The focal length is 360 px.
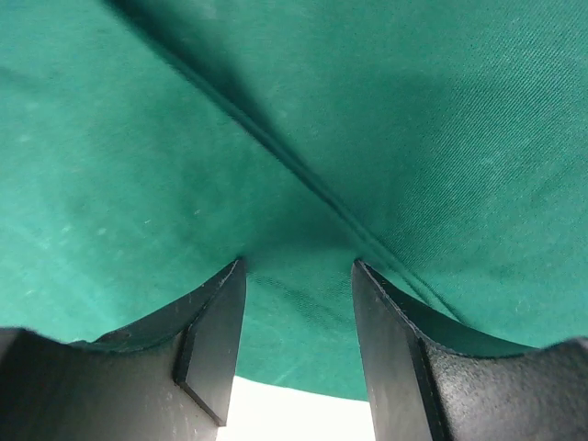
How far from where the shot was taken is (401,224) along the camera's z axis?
135 millimetres

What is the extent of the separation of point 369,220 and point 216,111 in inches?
2.62

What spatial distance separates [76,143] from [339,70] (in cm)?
8.5

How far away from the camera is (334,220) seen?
0.450 ft

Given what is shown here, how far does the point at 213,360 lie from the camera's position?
9.4 centimetres

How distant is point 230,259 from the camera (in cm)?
14.7

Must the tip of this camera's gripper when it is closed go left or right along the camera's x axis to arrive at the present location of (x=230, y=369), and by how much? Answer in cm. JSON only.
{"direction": "left", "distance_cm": 2.2}

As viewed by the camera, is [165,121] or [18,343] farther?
[165,121]

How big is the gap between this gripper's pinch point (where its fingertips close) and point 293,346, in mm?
49

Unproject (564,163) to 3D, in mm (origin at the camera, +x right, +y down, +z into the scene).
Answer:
(79, -19, 107)

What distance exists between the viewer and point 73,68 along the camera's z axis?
0.100 metres

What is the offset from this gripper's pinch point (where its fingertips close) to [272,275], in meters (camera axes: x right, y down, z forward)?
(-0.011, 0.003, 0.005)

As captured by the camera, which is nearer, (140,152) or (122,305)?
(140,152)

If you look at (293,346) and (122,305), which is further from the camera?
(293,346)

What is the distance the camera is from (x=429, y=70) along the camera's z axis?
9.8 centimetres

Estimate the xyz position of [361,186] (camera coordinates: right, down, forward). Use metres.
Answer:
(0.021, -0.014, 0.127)

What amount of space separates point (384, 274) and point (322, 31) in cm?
9.6

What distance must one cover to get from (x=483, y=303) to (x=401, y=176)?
74mm

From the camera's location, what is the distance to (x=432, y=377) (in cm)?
6.1

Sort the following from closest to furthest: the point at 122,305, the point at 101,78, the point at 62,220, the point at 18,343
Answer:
1. the point at 18,343
2. the point at 101,78
3. the point at 62,220
4. the point at 122,305

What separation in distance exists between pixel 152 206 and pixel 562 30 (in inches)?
5.10

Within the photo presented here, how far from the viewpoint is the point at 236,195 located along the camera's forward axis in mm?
130

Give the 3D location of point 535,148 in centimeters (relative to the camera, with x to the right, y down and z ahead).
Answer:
(7.0, -2.3, 10.7)

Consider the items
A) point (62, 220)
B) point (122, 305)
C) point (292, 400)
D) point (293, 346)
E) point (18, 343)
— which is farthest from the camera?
point (292, 400)

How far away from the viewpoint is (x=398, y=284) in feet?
0.505

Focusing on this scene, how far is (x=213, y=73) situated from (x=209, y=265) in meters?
0.075

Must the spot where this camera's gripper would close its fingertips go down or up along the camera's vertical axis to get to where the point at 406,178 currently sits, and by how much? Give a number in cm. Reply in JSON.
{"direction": "up", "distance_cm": 3.4}
